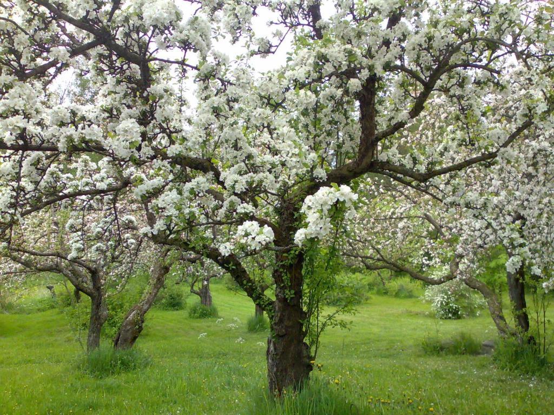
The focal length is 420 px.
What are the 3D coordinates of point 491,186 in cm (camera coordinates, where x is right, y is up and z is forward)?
(477, 48, 945)

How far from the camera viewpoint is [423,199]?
1365 centimetres

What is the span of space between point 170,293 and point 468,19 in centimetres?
2405

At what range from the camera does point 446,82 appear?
5.83 metres

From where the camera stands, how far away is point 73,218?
845 centimetres

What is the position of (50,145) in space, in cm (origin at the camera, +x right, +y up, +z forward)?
(-264, 72, 495)

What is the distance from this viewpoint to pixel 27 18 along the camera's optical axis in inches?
182

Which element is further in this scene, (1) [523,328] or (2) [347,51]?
(1) [523,328]

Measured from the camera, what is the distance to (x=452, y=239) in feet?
25.1

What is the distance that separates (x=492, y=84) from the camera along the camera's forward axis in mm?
5750

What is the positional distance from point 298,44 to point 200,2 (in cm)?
134

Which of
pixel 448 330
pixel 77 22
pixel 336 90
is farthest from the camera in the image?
pixel 448 330

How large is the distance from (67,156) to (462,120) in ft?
17.9

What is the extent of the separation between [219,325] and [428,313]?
1338 centimetres

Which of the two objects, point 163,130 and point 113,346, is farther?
point 113,346

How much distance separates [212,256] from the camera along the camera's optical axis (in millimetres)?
6035

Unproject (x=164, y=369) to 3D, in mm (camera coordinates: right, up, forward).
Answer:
(-2675, -3862, 10125)

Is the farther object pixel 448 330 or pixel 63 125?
pixel 448 330

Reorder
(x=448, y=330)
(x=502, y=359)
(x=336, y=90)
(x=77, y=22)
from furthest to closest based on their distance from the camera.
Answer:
1. (x=448, y=330)
2. (x=502, y=359)
3. (x=336, y=90)
4. (x=77, y=22)

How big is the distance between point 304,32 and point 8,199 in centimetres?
467

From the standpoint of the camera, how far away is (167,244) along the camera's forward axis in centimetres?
574

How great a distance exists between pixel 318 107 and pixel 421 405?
464cm

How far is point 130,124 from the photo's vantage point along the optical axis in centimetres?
434
